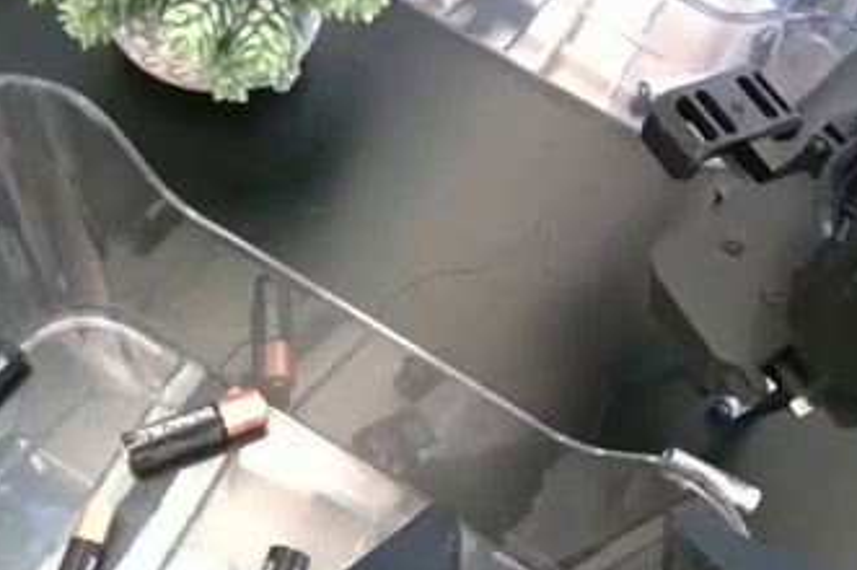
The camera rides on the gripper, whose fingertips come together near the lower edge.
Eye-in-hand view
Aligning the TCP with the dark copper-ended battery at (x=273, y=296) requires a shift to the left.
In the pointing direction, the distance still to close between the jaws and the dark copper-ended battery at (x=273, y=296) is 15.5 centimetres.
